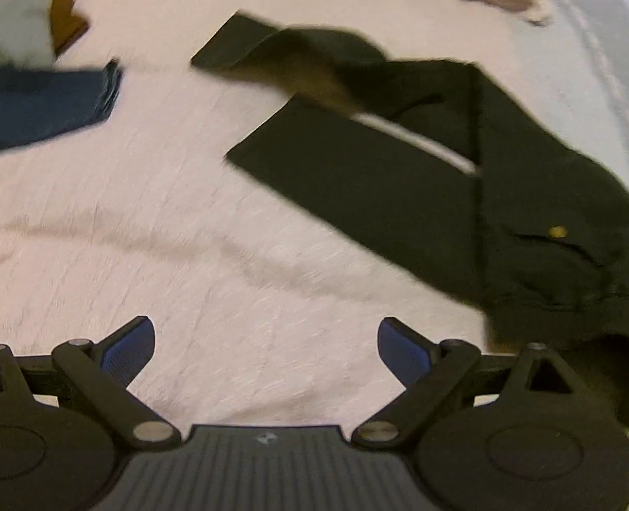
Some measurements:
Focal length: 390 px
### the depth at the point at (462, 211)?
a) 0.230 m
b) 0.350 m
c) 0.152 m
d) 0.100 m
b)

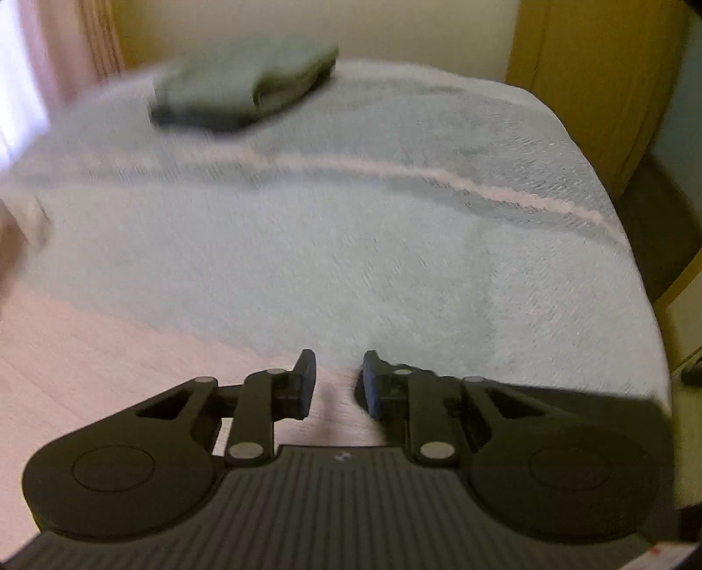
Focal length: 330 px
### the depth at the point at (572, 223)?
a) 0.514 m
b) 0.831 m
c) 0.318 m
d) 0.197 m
c)

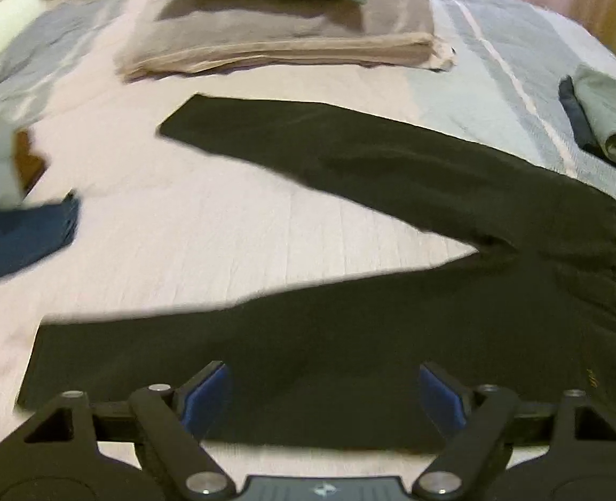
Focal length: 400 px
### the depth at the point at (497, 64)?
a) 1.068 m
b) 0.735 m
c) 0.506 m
b)

